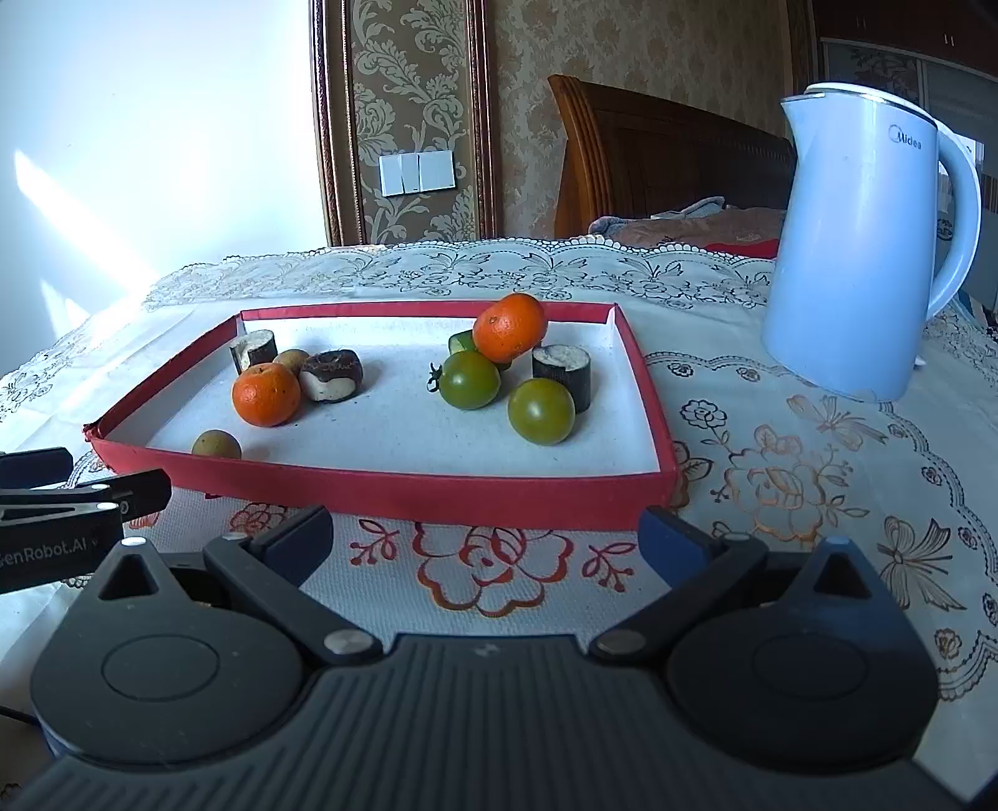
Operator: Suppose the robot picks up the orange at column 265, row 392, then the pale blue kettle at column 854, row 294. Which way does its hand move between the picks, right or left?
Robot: right
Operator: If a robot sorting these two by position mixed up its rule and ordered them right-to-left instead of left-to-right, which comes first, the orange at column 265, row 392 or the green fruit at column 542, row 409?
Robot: the green fruit
